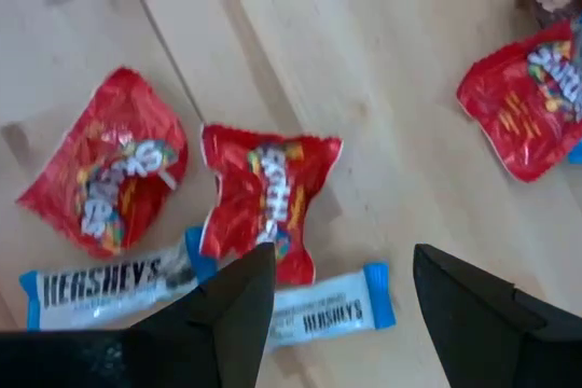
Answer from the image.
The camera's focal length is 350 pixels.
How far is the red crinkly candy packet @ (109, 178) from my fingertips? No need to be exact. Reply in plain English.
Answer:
The fingertips are 11 centimeters from the red crinkly candy packet @ (109, 178).
